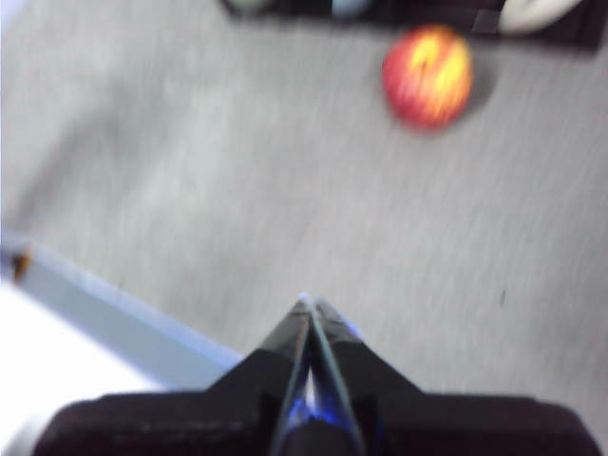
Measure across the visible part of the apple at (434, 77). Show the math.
True size ≈ 7.1 cm
Edge pixels: (382, 77), (472, 77)
Apparent size = 472 − 382 = 90 px
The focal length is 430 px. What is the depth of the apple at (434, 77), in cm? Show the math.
Distance = focal length × true size ÷ apparent size = 430 × 7.1 ÷ 90 = 33.9 cm
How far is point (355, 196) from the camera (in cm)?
38.3
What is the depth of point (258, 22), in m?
0.52
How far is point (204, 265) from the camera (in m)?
0.41
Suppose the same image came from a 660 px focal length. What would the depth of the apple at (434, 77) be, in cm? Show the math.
Distance = focal length × true size ÷ apparent size = 660 × 7.1 ÷ 90 = 52.1 cm
